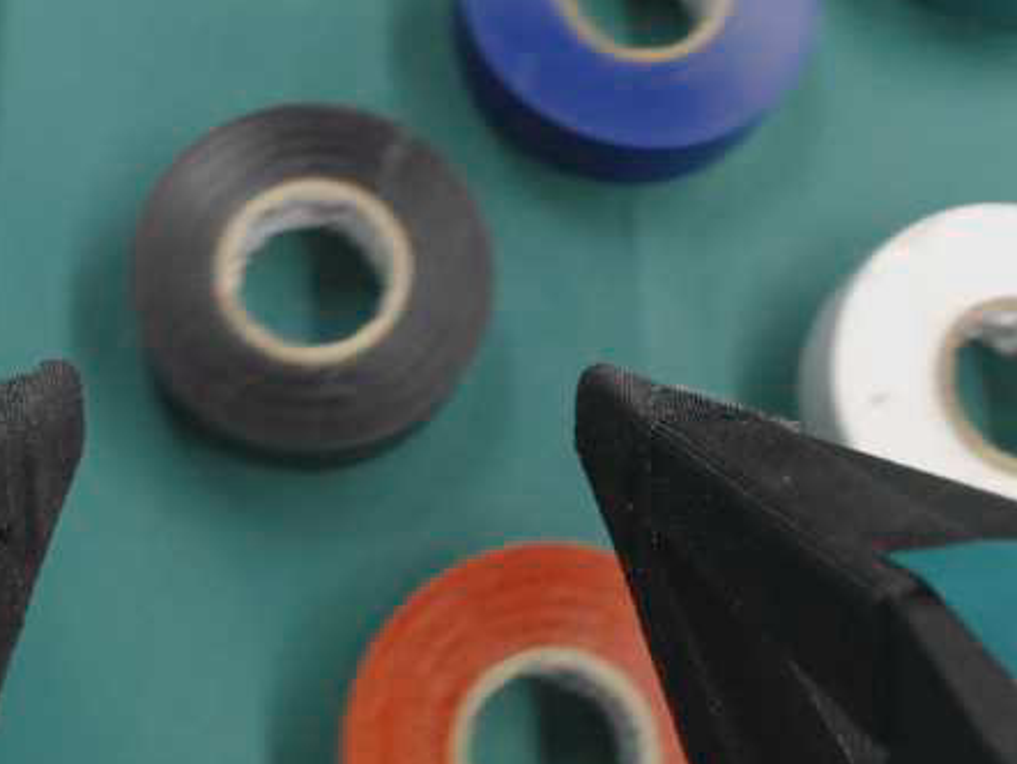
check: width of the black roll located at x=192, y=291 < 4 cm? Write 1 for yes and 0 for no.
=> 0
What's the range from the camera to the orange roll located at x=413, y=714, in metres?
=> About 0.259 m from the camera.
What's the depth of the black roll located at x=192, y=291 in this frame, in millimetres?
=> 280 mm, roughly.
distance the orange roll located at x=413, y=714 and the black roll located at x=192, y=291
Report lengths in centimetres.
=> Looks like 8.8 cm.
